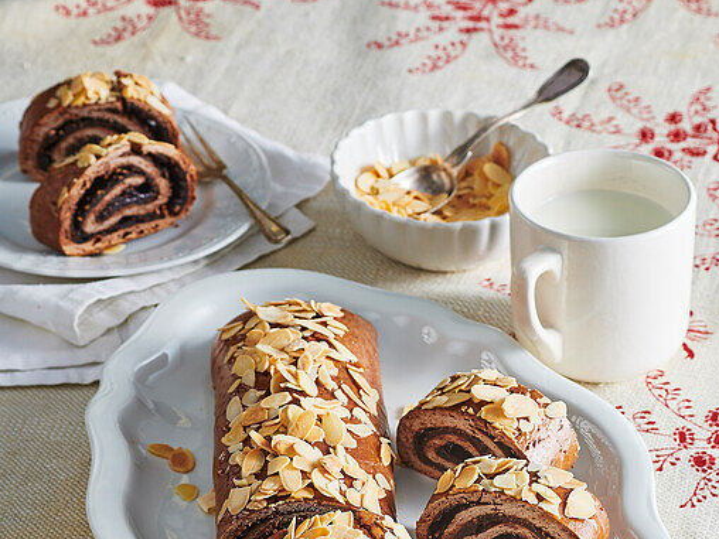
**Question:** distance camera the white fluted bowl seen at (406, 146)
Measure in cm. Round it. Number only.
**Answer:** 127

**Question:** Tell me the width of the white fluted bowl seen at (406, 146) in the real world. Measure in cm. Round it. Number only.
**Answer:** 10

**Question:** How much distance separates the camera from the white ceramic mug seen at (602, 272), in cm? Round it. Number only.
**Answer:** 111

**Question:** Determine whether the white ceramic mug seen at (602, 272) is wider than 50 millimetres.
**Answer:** yes

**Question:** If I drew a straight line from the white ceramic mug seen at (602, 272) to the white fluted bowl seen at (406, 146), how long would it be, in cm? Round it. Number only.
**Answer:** 21

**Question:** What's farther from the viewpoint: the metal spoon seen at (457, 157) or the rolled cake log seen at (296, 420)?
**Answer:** metal spoon

